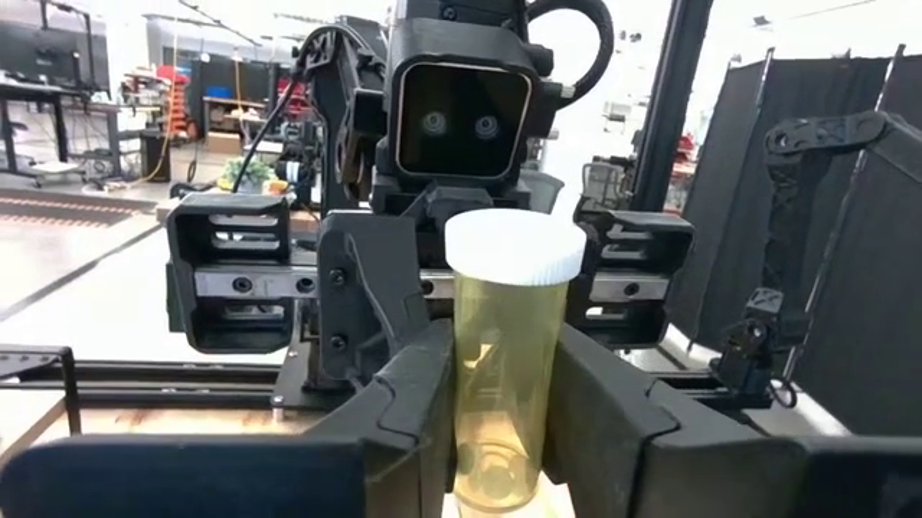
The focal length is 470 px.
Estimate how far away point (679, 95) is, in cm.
52.3
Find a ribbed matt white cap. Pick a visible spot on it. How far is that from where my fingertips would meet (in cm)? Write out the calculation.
Where the fingertips would meet: pixel (507, 344), depth ≈ 11.0 cm
Ribbed matt white cap: pixel (513, 246), depth ≈ 8.3 cm
Forward = object depth - fingertip depth = 8.3 - 11.0 = -2.7 cm
Right of the fingertips ≈ -0.1 cm
Down from the fingertips ≈ -2.2 cm
Straight-line distance = sqrt(forward^2 + right^2 + down^2) = sqrt((-2.7)^2 + (-0.1)^2 + (-2.2)^2) = 3.5 cm
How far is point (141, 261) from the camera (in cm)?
304.3
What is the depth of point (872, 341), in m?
2.03
